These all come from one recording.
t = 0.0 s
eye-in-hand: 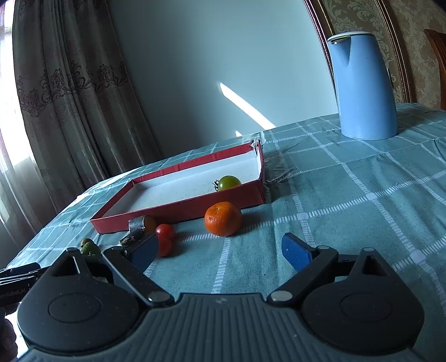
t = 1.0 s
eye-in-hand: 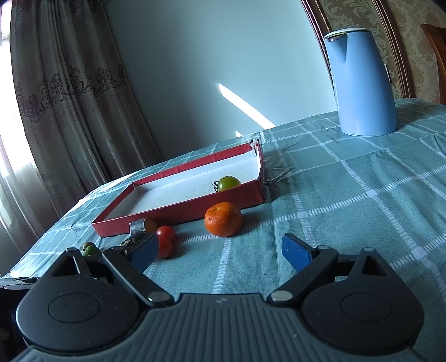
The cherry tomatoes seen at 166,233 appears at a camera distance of 10.0 inches.
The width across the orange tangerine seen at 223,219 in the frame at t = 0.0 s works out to 1.7 inches.
